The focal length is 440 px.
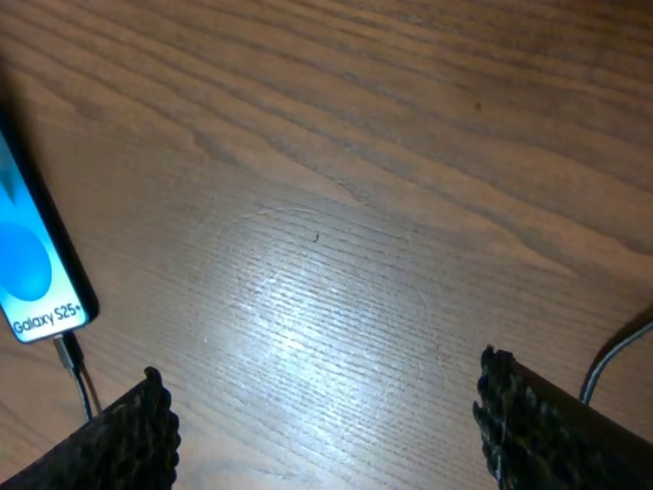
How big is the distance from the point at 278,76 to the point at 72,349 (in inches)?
9.31

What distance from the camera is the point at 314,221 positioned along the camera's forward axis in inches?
9.40

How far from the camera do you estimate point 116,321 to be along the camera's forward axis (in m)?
0.289

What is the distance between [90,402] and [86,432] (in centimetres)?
28.8

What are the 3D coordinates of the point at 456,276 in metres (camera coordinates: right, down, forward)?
(0.066, 0.016, 0.228)

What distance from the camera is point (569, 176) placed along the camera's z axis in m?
0.204

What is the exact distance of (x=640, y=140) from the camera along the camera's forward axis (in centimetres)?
19.4

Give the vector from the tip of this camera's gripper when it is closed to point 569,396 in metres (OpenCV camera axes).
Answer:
(0.044, -0.009, -0.020)

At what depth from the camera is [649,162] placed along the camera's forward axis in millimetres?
196

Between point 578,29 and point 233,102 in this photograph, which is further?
point 233,102

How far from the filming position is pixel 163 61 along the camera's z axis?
237 mm

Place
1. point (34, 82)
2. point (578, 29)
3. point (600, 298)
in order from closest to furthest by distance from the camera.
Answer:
1. point (578, 29)
2. point (600, 298)
3. point (34, 82)

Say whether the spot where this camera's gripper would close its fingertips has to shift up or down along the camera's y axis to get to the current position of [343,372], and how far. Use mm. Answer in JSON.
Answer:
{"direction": "down", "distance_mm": 39}

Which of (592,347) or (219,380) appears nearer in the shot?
(592,347)

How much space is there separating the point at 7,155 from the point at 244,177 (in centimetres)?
15.7

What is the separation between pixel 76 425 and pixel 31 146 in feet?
0.670

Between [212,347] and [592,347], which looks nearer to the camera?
[592,347]

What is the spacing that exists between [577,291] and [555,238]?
0.028 m

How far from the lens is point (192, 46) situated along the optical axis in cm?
23.1

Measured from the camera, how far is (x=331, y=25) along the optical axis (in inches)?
8.37

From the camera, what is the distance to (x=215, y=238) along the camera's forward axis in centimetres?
25.6

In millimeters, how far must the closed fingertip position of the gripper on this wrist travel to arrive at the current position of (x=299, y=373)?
175

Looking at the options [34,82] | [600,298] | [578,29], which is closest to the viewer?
[578,29]

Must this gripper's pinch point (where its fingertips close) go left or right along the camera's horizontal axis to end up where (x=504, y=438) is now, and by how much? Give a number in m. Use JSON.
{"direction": "right", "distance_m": 0.039}

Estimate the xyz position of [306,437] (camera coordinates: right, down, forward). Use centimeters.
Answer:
(-1.3, 12.0, 27.4)

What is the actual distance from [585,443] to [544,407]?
0.42 inches

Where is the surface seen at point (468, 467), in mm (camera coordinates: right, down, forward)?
(80, 126, 252)
